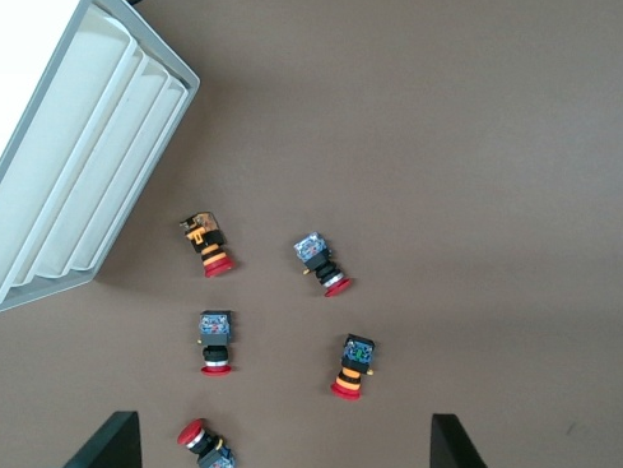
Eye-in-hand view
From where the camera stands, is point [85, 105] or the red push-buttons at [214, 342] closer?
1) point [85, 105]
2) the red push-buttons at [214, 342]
1)
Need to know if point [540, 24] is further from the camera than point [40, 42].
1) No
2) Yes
2)
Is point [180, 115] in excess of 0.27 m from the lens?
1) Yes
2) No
1)
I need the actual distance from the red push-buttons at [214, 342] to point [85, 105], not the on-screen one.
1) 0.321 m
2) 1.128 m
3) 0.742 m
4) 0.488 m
1)
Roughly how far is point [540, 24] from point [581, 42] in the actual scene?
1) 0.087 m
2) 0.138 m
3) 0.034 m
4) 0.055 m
4)
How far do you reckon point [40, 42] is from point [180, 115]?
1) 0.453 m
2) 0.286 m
2)
